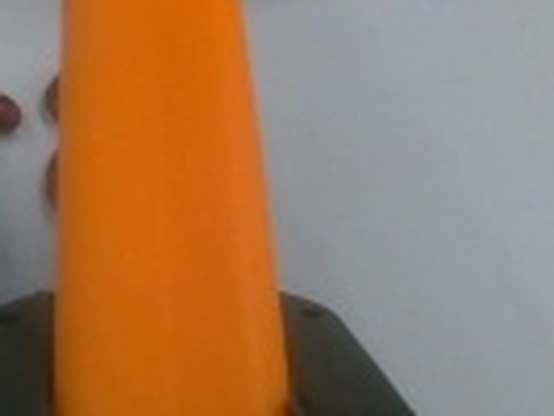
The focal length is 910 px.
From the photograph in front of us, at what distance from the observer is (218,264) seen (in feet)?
0.273

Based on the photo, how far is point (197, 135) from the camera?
0.291 feet

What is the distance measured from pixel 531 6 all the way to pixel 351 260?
0.371 ft

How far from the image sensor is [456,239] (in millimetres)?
205

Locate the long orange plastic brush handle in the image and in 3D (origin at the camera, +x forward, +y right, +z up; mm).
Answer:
(172,334), at (79, -9, -11)

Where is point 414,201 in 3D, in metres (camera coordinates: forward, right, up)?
(0.207, 0.028, 0.001)

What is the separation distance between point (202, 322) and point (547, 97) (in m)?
0.185

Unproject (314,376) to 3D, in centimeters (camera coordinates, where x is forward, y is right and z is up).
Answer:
(8.6, 0.3, -1.6)

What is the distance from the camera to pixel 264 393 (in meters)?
0.080

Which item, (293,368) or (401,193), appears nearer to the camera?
(293,368)

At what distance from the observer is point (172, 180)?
85mm

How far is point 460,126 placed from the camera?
22.8 centimetres

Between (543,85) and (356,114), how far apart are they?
59 mm

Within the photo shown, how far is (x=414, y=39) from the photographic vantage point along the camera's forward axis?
0.241 metres

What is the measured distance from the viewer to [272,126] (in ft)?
0.666
